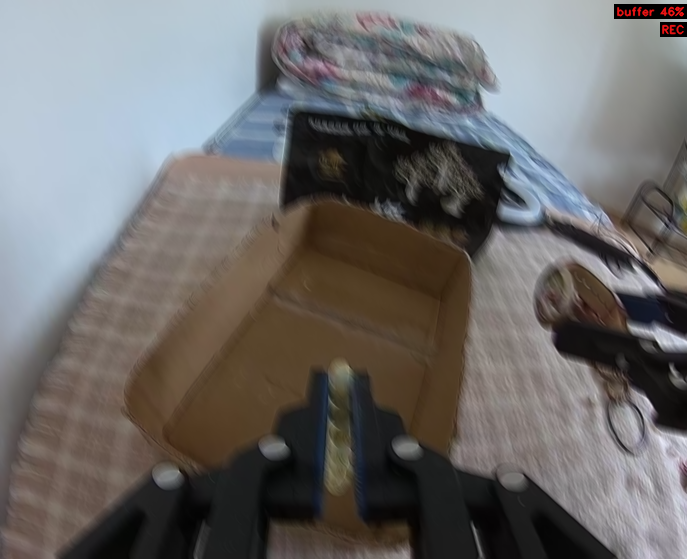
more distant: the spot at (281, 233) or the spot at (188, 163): The spot at (188, 163)
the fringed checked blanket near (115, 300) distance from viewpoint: 27 centimetres
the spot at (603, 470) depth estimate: 21 centimetres
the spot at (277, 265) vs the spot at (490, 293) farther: The spot at (490, 293)
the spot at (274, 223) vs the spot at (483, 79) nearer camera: The spot at (274, 223)
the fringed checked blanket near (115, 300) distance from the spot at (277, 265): 16 centimetres
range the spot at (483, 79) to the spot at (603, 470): 113 centimetres
